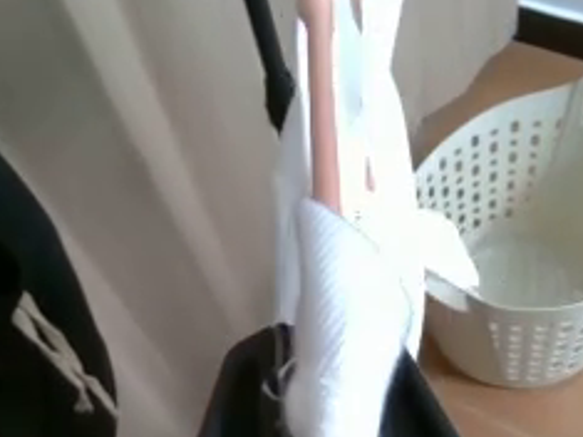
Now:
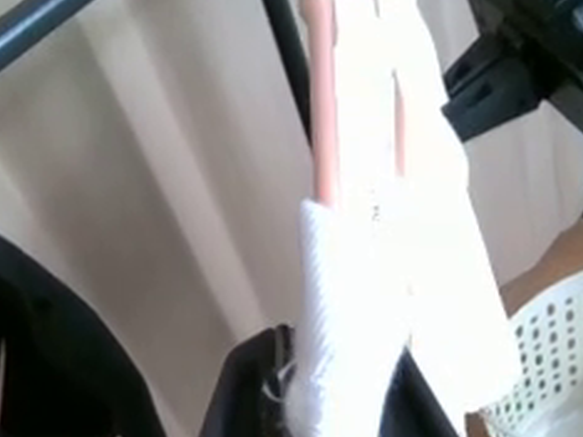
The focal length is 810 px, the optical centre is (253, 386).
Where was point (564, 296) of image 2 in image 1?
[489, 127]
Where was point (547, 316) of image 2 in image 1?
[470, 148]
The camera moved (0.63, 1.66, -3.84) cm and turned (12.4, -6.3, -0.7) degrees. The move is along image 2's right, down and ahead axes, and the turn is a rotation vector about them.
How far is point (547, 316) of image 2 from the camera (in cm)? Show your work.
Match in image 1: (470, 148)
Lens distortion: small
Without the rotation = (470, 148) rotated by (-12.4, 6.3, 0.7) degrees = (560, 328)
Shift in x = 560 - 547 = 13 px
Pixels from centre = 560 - 253 = 307 px
Depth = (focal length · move right - pixels from centre · move ahead) / shift = (810 · 0.63 - 307 · (-3.84)) / 13 = (510.3 - (-1178.88)) / 13 = 1689.18 / 13 = 129.9 cm
